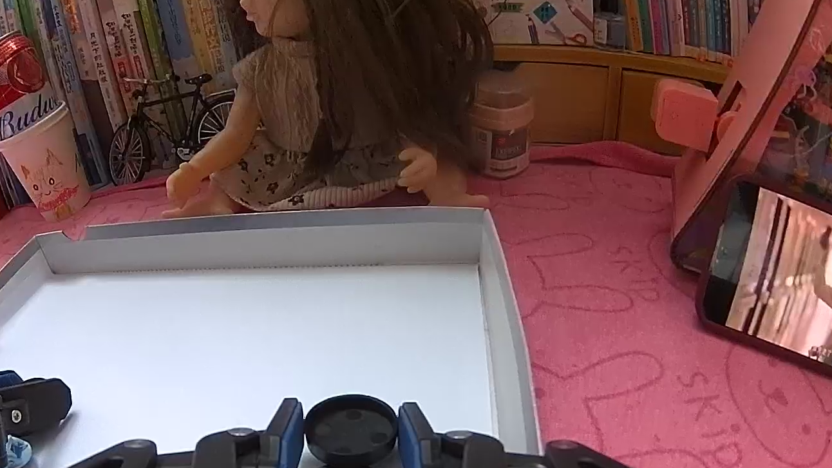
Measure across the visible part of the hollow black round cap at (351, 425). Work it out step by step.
Actual span ~ 2.4 cm
Endpoints: (351, 394), (351, 467)
Apparent span = 467 - 394 = 73 px
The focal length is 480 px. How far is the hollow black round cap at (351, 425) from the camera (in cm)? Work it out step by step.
Depth = focal length * actual span / apparent span = 480 * 2.4 / 73 = 15.8 cm
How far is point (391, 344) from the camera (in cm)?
21.5
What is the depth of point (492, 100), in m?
0.303
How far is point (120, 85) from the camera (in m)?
0.397
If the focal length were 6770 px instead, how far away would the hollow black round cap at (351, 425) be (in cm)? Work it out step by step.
Depth = focal length * actual span / apparent span = 6770 * 2.4 / 73 = 222.6 cm
